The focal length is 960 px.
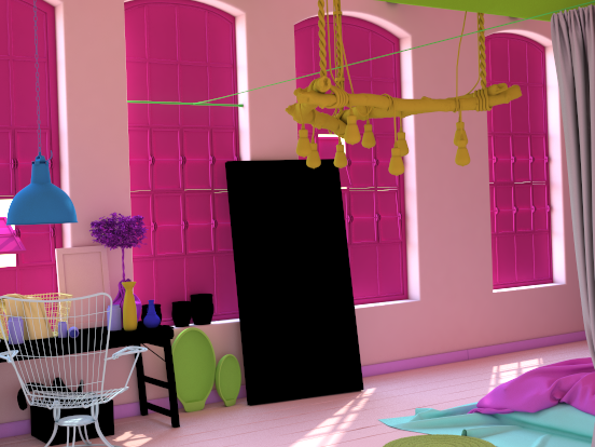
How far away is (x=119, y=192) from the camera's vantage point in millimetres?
8252

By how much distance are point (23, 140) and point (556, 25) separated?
15.3 feet

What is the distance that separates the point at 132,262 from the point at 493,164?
4744mm

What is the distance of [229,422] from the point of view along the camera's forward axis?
7908 millimetres

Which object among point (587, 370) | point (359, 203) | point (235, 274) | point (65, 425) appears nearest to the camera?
point (65, 425)

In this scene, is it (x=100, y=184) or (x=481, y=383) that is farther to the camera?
(x=481, y=383)

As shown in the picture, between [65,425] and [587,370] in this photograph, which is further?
[587,370]

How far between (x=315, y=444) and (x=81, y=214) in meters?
2.76

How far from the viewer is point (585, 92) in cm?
522

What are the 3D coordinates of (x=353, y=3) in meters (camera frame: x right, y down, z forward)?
(0.57, -2.23, 9.67)

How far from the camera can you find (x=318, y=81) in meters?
5.55

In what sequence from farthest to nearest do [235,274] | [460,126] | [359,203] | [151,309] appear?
[359,203] > [235,274] > [151,309] > [460,126]

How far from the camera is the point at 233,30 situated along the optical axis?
912cm

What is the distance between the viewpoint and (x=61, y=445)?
7369 millimetres

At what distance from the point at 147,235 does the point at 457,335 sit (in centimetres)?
378

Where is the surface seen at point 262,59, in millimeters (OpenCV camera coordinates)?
(-333, -1555, 9073)

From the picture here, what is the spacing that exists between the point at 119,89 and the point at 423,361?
170 inches

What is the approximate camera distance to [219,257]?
357 inches

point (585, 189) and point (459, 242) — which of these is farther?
point (459, 242)

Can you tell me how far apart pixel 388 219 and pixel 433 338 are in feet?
4.48

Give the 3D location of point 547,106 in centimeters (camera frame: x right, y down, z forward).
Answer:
(305, -143, 1159)

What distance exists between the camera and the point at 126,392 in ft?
27.2

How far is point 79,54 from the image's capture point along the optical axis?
805 centimetres
